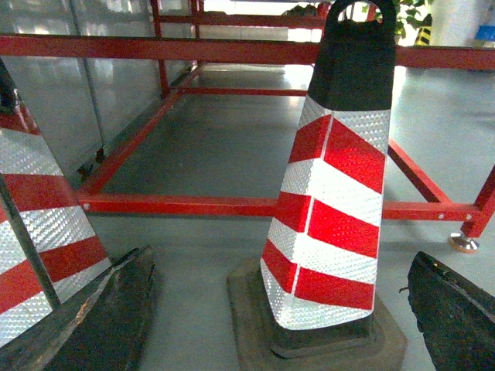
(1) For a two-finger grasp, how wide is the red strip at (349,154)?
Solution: About 5.4 cm, judging by the image.
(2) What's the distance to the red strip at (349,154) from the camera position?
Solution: Around 46.4 cm.
